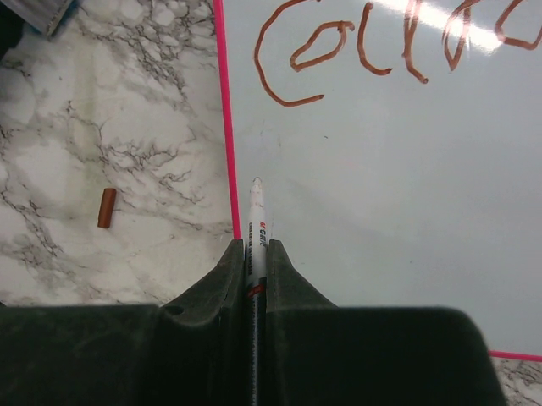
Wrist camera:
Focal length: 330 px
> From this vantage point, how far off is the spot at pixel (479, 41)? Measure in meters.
It's 0.18 meters away.
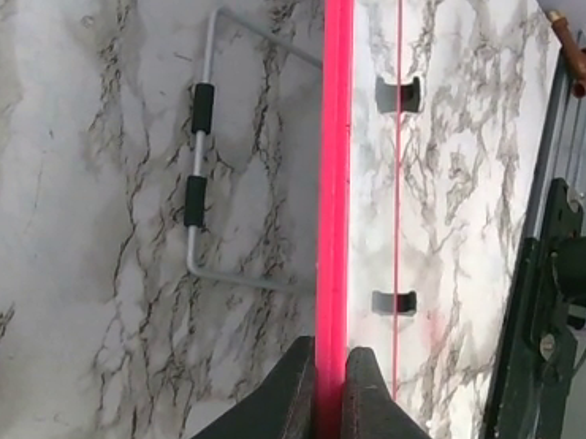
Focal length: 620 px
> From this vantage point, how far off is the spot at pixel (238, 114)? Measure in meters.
It's 0.37 meters away.
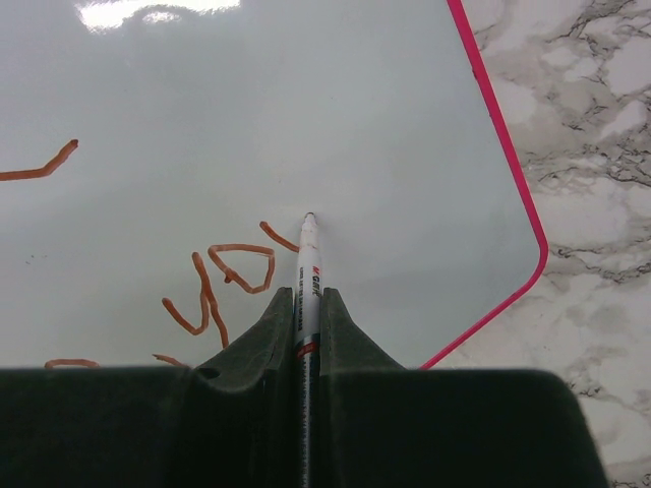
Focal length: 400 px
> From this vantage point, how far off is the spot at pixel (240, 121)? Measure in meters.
It's 0.17 meters away.
